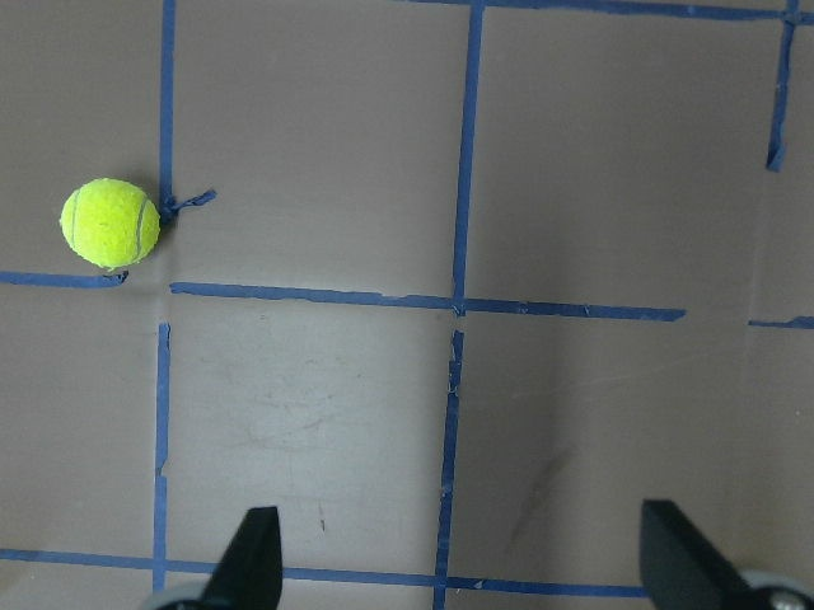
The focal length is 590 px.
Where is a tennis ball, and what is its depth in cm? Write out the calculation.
Position in the image: (108, 219)
Endpoints: (90, 262), (129, 185)
Span in pixels = sqrt((129 - 90)^2 + (262 - 185)^2) = 86 px
Physical span: about 6.3 cm
Distance = focal length * physical span / span in pixels = 590 * 6.3 / 86 = 43.2 cm
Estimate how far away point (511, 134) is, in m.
0.465
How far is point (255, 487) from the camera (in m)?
0.494
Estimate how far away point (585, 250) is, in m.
0.474
